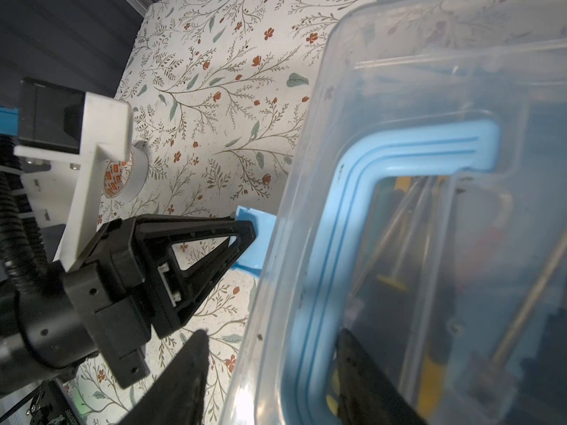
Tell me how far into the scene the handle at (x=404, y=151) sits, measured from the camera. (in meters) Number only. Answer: 0.089
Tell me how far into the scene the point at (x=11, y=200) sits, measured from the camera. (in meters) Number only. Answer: 0.110
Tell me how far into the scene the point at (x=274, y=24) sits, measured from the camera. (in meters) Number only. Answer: 0.326
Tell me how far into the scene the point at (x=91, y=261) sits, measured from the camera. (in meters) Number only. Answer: 0.115
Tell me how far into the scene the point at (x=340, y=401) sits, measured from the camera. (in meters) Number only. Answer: 0.096
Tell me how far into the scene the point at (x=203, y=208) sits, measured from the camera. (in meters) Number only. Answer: 0.313
